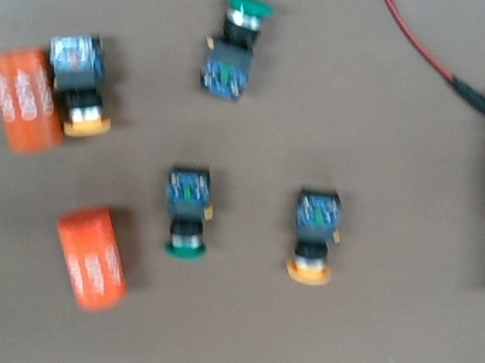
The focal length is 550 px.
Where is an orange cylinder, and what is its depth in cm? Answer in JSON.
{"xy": [19, 71], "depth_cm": 43.4}
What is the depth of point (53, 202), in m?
0.509
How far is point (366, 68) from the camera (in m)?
0.456
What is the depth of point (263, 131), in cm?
47.9
